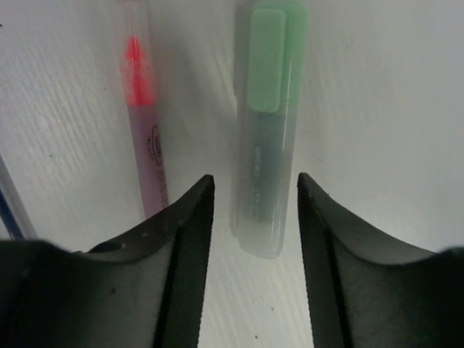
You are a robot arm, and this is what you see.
Question: What's nearer the fingertips, the dark blue pen at (1, 203) or the pale green marker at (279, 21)? Answer in a sentence.
Answer: Checking the dark blue pen at (1, 203) against the pale green marker, the one nearer my gripper is the pale green marker.

Question: Left/right offset of the pink pen at (134, 28) with respect to the end effector? (Unit: meters) Answer in a sentence.
Answer: To be in line with the pink pen at (134, 28), the fingertips should slide 0.047 metres left.

Question: Moving forward 0.049 metres along where it's aimed, does the hand stay short of the pink pen at (134, 28)?
Answer: nope

